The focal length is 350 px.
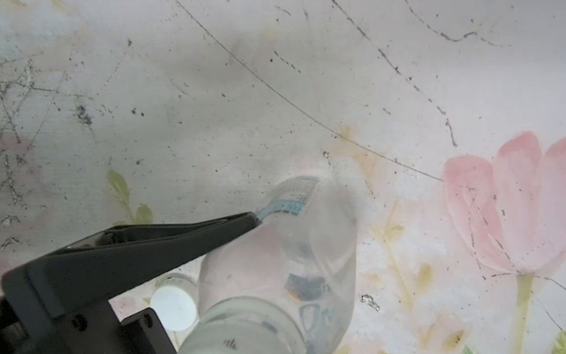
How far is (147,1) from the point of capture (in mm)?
264

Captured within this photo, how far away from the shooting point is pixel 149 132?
0.279 meters

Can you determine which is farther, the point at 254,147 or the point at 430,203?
the point at 254,147

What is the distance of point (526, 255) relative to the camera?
0.230 meters

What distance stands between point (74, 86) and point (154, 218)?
0.103 m

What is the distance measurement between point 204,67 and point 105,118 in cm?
8.5

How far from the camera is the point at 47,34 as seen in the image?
284mm

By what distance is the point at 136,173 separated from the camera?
28.7 cm

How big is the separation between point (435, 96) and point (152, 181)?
21.7 cm

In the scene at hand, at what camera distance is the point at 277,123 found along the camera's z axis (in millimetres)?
257

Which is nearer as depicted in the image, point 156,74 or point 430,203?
point 430,203

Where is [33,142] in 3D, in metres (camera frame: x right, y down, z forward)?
(-0.186, -0.021, 0.301)

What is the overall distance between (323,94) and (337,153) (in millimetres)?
39

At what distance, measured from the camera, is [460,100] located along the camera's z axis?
22.6cm

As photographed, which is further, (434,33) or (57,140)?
(57,140)

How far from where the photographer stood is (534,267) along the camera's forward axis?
23.0cm

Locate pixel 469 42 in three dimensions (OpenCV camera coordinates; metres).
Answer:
(0.123, -0.082, 0.220)
